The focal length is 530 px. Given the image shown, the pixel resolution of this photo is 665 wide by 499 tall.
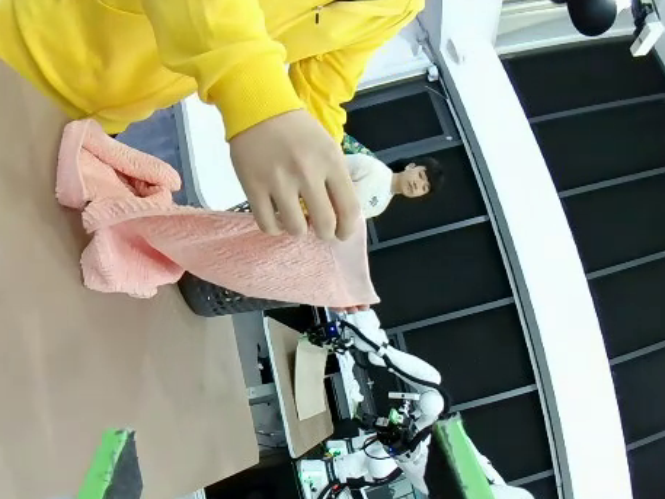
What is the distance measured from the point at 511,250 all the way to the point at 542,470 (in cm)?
187.0

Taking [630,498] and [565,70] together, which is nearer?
[630,498]

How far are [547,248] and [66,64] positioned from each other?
13.389 ft

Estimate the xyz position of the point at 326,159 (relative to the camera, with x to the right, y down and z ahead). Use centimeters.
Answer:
(-0.5, -8.3, 48.0)

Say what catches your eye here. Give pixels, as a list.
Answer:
- towel [217, 245]

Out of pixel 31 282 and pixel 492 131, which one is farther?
pixel 492 131

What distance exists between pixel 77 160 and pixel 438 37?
4.391 m

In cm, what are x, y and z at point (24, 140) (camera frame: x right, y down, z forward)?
(-38.9, -14.7, 58.5)

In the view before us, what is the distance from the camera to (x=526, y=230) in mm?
4200

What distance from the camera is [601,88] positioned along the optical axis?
439.4cm

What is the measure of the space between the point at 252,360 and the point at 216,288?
1.599m

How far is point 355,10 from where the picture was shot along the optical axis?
771 millimetres

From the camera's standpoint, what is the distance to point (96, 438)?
576 mm

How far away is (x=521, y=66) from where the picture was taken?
181.49 inches

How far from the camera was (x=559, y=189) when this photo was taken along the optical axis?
4257 millimetres

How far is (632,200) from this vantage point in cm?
408.9

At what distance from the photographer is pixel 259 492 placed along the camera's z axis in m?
1.989
